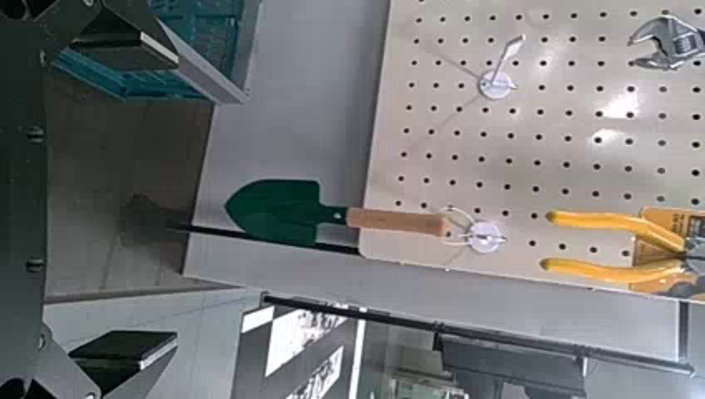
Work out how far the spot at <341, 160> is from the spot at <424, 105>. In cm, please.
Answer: 12.7
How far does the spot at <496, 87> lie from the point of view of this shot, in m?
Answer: 0.407
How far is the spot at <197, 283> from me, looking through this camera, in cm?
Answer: 55.5
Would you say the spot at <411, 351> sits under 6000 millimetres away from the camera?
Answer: Yes.
